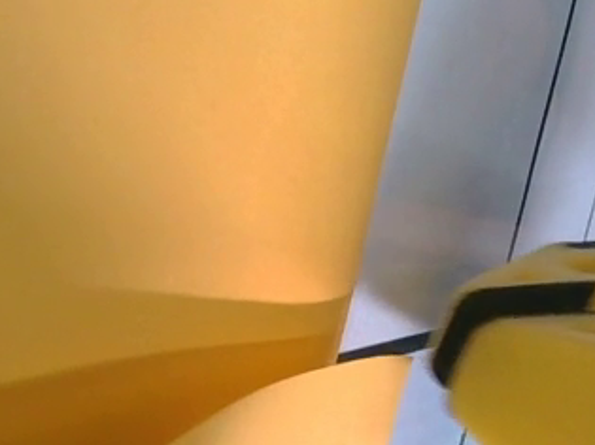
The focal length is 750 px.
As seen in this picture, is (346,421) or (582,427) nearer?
(582,427)

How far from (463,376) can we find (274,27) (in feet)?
0.18

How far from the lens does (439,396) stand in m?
0.18

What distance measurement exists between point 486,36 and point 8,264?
0.375 feet

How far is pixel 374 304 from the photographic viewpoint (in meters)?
0.13

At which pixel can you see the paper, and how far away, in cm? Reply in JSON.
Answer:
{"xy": [67, 129], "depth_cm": 6.5}

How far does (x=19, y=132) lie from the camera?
0.199 feet

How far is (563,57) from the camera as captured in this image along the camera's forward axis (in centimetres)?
20.5

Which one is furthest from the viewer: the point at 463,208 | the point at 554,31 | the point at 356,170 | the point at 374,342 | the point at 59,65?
the point at 554,31

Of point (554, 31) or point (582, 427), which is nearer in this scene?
point (582, 427)

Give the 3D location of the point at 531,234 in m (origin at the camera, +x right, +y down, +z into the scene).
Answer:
(0.065, 0.004, 0.220)

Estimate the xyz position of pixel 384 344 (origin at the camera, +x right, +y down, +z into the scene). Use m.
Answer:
(0.016, 0.023, 0.142)

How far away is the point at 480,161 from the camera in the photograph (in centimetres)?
16.6

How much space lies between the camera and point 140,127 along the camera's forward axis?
0.07 m

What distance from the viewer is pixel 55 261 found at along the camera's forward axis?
0.220 ft

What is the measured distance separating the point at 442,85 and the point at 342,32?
4.0cm

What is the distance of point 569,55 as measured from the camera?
210mm

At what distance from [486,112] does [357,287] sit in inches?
2.21
